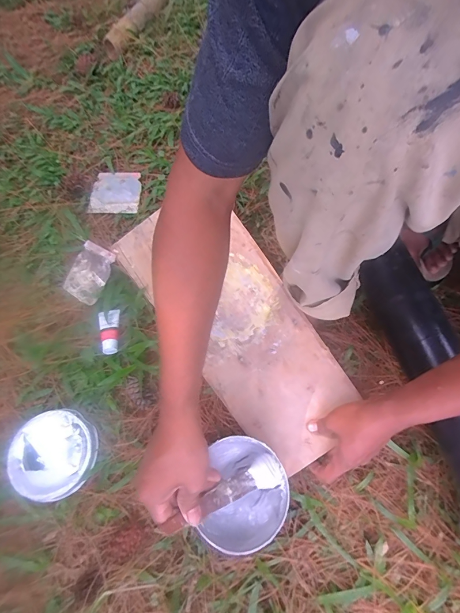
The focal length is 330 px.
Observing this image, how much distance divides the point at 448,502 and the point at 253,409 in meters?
0.298

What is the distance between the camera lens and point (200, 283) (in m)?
0.349

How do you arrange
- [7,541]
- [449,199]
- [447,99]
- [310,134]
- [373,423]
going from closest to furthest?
[447,99]
[310,134]
[449,199]
[373,423]
[7,541]

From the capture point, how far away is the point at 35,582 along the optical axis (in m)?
0.453

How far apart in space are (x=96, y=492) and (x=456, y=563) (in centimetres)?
50.0

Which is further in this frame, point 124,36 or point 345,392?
point 124,36

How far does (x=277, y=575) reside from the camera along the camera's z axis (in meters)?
0.445

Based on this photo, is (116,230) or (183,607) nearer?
(183,607)

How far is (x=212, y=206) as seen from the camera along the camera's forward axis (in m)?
0.333

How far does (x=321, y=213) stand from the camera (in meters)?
0.239

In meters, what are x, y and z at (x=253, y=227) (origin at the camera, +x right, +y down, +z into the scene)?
(0.048, -0.161, 0.674)

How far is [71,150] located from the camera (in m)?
0.762

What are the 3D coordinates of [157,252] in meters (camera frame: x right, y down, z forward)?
(-0.075, -0.056, 0.337)

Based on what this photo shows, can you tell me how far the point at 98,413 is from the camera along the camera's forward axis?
535 millimetres

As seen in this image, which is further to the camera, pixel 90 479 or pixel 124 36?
pixel 124 36

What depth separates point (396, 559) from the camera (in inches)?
17.57

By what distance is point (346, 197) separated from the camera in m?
0.217

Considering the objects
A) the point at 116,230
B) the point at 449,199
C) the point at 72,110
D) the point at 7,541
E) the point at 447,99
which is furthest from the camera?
the point at 72,110

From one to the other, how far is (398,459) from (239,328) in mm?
313

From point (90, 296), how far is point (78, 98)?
56.5cm

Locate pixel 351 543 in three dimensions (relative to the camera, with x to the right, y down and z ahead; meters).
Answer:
(0.168, 0.329, 0.457)

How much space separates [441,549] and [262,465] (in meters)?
0.266

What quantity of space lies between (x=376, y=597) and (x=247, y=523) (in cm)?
18.8
